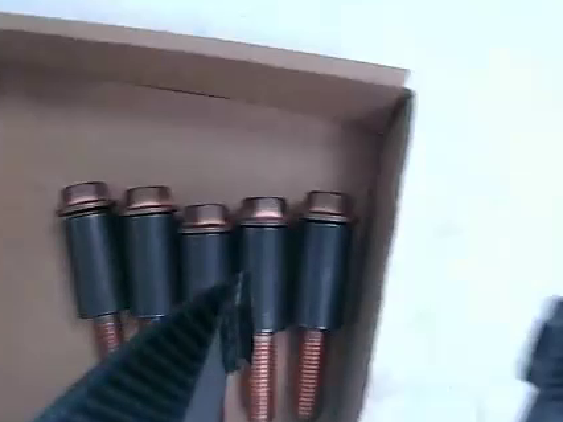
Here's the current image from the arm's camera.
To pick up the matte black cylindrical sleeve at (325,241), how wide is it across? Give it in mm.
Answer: about 15 mm
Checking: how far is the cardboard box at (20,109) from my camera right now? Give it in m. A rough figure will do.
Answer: about 0.21 m
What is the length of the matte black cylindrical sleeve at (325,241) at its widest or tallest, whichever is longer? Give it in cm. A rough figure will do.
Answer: about 3 cm
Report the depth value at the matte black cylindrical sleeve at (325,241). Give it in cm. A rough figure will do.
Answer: about 19 cm
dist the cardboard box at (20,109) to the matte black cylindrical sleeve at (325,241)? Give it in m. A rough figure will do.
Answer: about 0.12 m
